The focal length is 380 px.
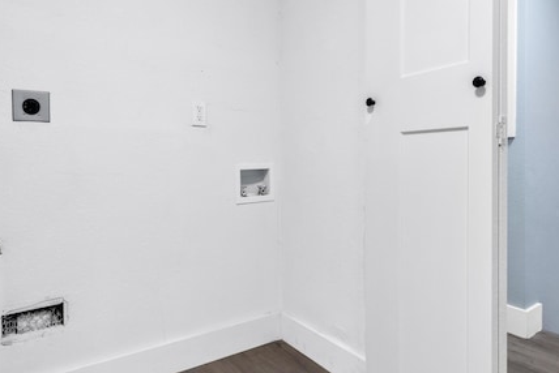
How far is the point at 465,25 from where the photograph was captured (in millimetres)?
1227

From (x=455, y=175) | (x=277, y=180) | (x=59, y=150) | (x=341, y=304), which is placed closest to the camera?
(x=455, y=175)

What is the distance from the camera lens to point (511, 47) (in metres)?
2.25

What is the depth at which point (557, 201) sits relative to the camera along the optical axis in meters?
2.53

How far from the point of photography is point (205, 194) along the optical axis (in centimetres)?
202

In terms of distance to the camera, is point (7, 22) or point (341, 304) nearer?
point (7, 22)

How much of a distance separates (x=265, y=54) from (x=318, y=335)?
1604 millimetres

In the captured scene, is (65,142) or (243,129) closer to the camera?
(65,142)

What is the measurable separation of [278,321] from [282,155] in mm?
998

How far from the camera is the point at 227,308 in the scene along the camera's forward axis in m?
2.12

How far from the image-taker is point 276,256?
229 cm

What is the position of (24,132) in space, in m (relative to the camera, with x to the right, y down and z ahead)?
(-1.07, -0.23, 1.55)

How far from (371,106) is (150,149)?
106 centimetres

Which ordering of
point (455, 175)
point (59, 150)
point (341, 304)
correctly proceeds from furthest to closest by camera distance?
point (341, 304) → point (59, 150) → point (455, 175)

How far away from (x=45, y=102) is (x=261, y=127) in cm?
109

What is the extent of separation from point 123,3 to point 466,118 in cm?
157

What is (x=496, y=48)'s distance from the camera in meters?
1.17

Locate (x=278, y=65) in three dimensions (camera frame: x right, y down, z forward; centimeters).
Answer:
(-1, -73, 225)

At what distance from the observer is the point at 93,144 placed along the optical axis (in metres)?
1.70

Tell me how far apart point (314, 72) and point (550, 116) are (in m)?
1.61

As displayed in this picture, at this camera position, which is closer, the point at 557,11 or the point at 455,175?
the point at 455,175

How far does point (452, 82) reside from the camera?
126cm

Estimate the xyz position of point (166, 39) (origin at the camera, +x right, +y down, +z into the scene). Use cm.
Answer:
(-57, -74, 186)
